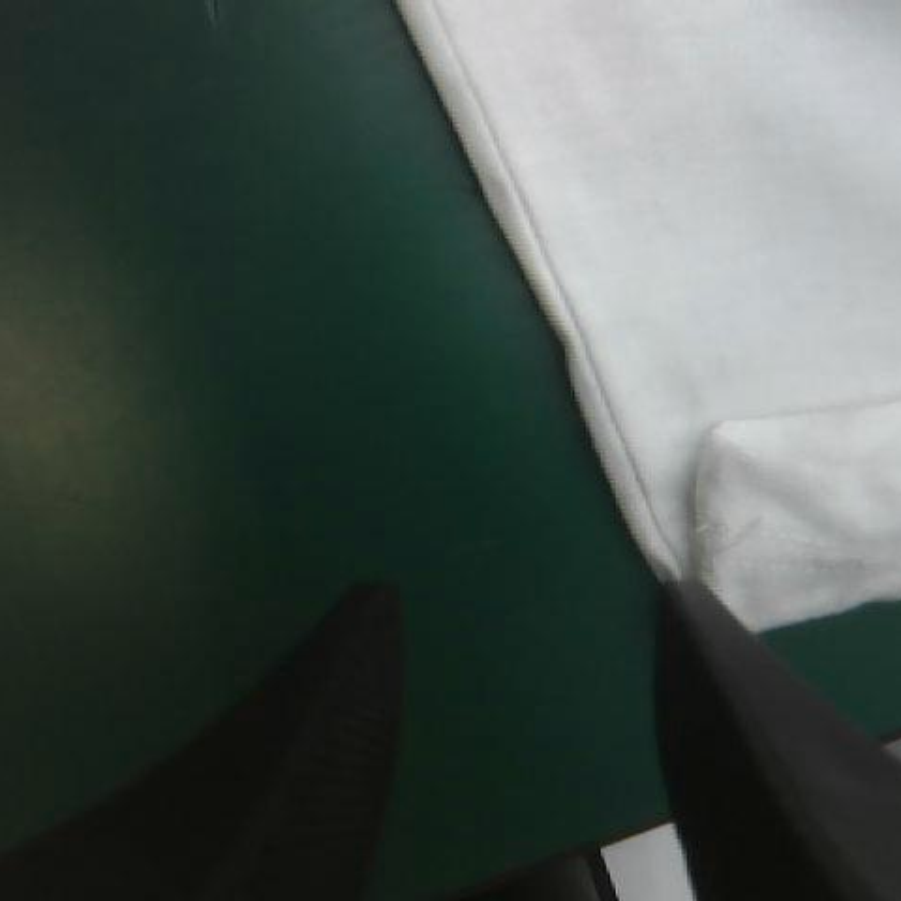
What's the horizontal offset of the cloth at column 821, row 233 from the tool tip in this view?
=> right: 5.0 cm
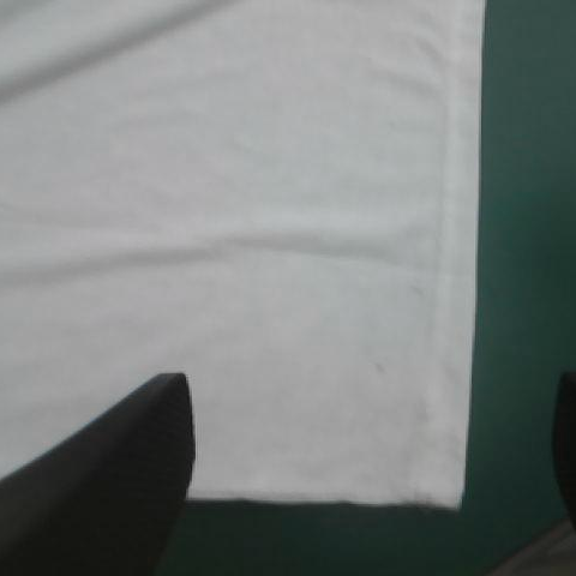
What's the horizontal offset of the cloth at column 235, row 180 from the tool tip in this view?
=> left: 7.1 cm
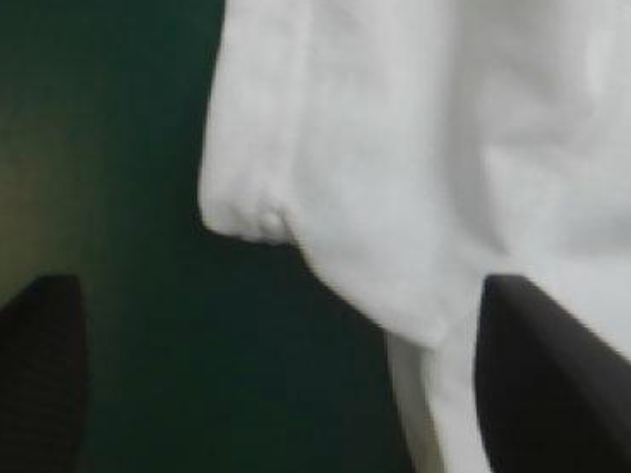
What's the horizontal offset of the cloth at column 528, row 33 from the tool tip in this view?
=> right: 6.1 cm
